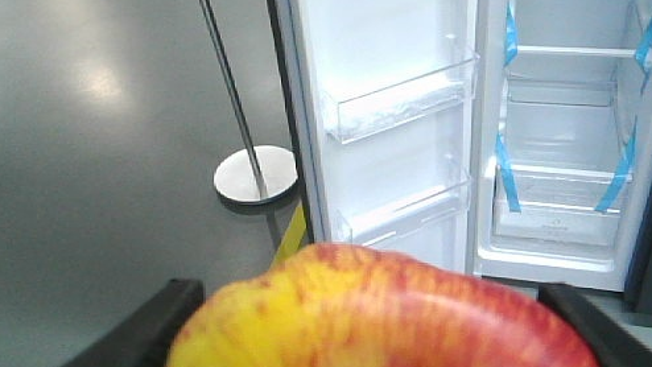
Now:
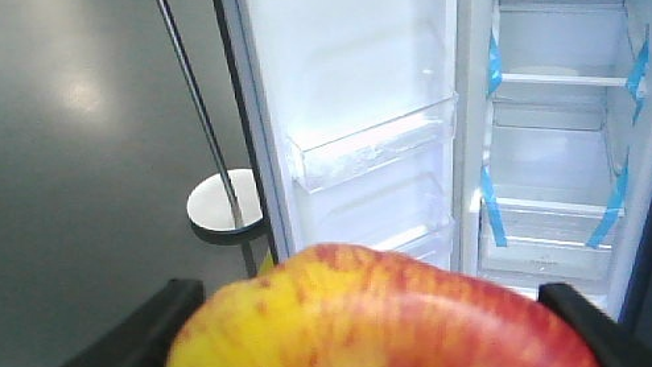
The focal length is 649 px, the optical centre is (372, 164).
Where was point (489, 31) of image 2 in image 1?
[506, 4]
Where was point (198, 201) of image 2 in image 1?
[225, 174]
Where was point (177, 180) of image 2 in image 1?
[204, 156]
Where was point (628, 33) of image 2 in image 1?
[637, 9]
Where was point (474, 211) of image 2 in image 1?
[489, 177]
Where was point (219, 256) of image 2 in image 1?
[245, 225]
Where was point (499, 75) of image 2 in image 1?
[515, 48]
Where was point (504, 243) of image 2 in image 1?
[517, 208]
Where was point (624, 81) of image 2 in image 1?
[633, 52]
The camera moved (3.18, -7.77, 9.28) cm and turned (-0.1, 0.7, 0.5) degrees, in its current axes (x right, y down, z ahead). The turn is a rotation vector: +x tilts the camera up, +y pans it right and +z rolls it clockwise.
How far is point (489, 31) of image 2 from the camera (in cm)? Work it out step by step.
Match in image 1: (506, 4)
Lens distortion: small
Corrected for the turn = (506, 4) rotated by (0.1, -0.7, -0.5) degrees = (496, 2)
Parallax in y = 2 − 31 = -29 px
Pixels from centre = 2 − 164 = -162 px
Depth = (focal length × move down − pixels from centre × move ahead) ÷ parallax = (649 × (-7.77) − (-162) × 9.28) ÷ (-29) = (-5042.73 − (-1503.36)) ÷ (-29) = -3539.37 ÷ (-29) = 122.0 cm
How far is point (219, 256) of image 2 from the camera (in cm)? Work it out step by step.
Match in image 1: (245, 225)
Lens distortion: small
Corrected for the turn = (245, 225) rotated by (0.1, -0.7, -0.5) degrees = (237, 225)
Parallax in y = 225 − 256 = -31 px
Pixels from centre = 225 − 164 = 61 px
Depth = (focal length × move down − pixels from centre × move ahead) ÷ parallax = (649 × (-7.77) − 61 × 9.28) ÷ (-31) = (-5042.73 − 566.08) ÷ (-31) = -5608.81 ÷ (-31) = 180.9 cm
